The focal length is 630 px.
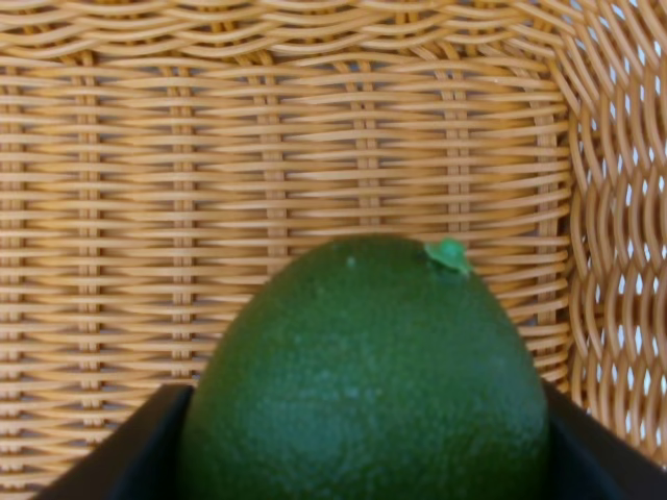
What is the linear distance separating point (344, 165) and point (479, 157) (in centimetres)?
4.4

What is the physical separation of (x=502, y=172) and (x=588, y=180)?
0.090ft

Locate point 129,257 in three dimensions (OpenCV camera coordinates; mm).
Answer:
(-67, 1, 206)

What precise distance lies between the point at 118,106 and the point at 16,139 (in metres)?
0.034

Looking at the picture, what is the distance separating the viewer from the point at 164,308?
0.679 feet

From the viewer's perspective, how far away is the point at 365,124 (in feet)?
0.670

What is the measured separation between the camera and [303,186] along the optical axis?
8.06 inches

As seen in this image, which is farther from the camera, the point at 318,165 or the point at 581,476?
the point at 318,165

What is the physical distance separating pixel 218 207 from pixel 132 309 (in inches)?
1.72

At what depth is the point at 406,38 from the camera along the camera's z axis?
200 mm

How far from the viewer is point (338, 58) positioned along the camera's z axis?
0.201m

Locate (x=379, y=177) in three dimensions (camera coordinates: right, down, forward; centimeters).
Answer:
(1.5, -2.5, 20.5)

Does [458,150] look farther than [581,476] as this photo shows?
Yes

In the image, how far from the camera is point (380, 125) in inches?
8.03

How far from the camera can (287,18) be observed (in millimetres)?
193

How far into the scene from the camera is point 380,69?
20.2 cm
